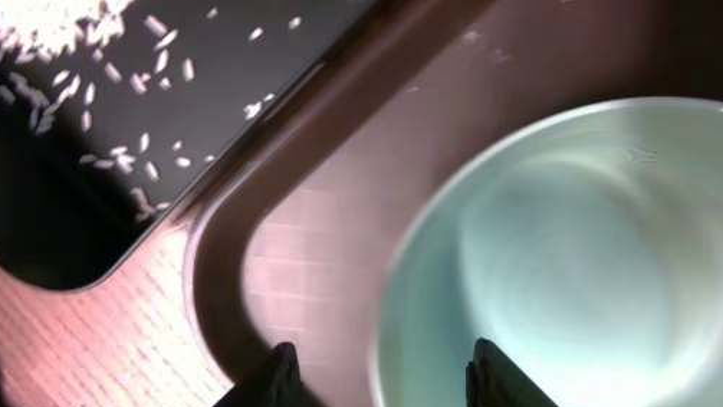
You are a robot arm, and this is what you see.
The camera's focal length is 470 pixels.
Q: What depth would a depth sensor at the camera report for point 539,59?
A: 13.9 cm
Q: What depth would a depth sensor at the camera report for point 10,396?
A: 19.4 cm
Q: What depth would a depth sensor at the camera report for point 562,40?
A: 13.7 cm
